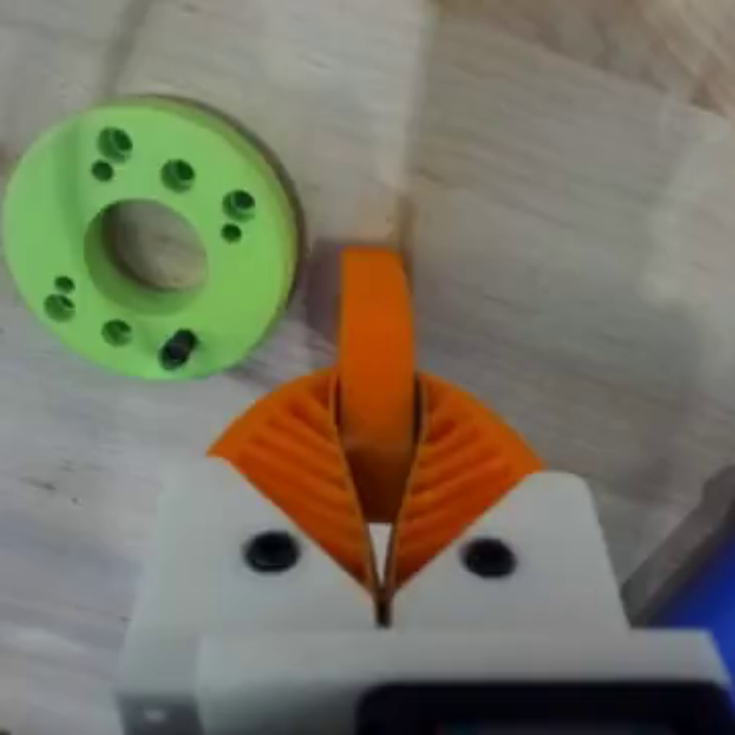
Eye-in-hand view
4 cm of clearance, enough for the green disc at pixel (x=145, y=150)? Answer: no
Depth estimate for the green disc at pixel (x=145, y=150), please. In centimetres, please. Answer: 20.9 cm
